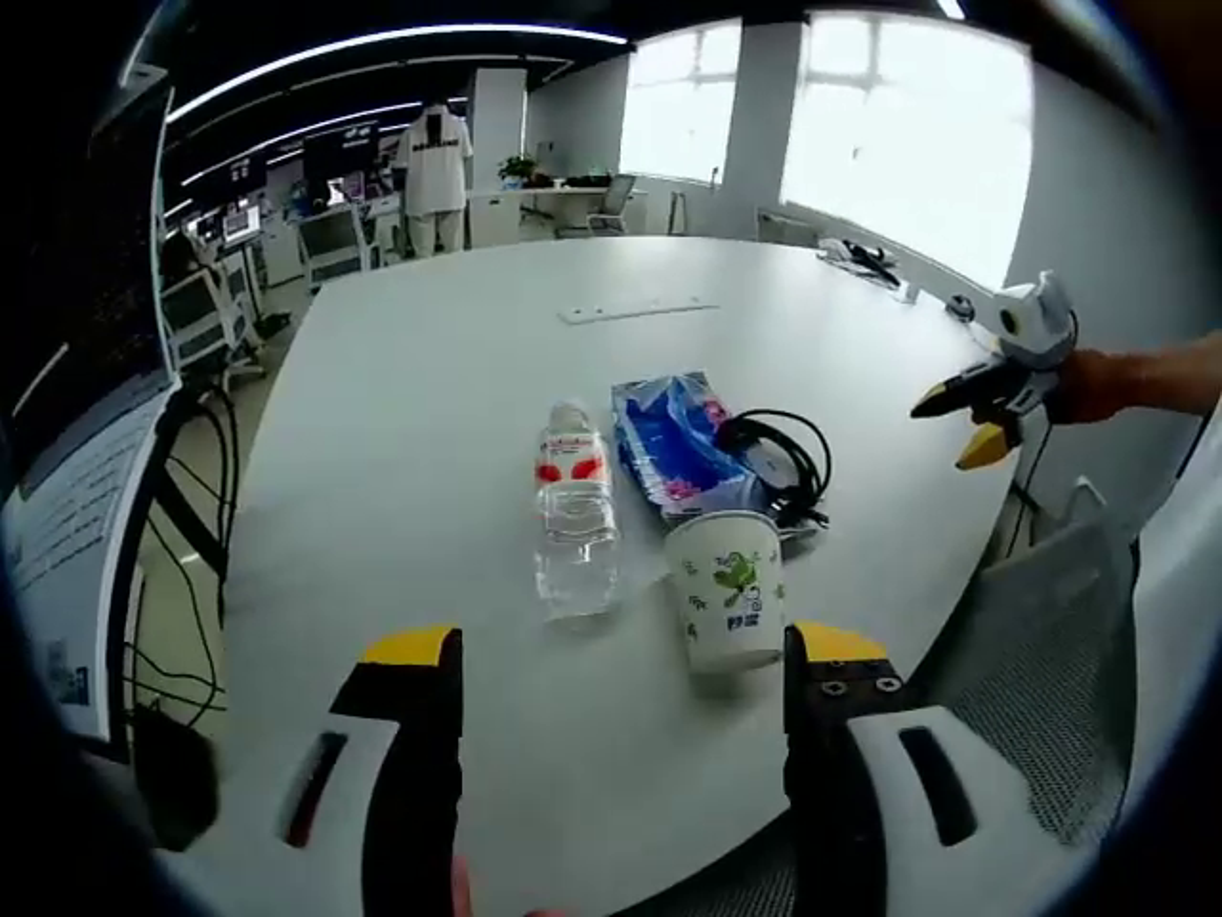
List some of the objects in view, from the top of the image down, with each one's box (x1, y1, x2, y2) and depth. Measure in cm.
green potted plant: [498, 155, 537, 187], 291.4 cm
gray mesh chair: [556, 174, 636, 239], 284.7 cm
gray mesh chair: [298, 204, 372, 292], 171.6 cm
gray mesh chair: [756, 208, 819, 248], 210.7 cm
white power strip: [558, 296, 720, 325], 63.9 cm
blue plastic packet: [613, 373, 758, 520], 33.9 cm
clear plastic bottle: [535, 401, 619, 617], 22.7 cm
black coiled cable: [714, 409, 832, 529], 29.0 cm
white paper cup: [664, 510, 785, 672], 20.4 cm

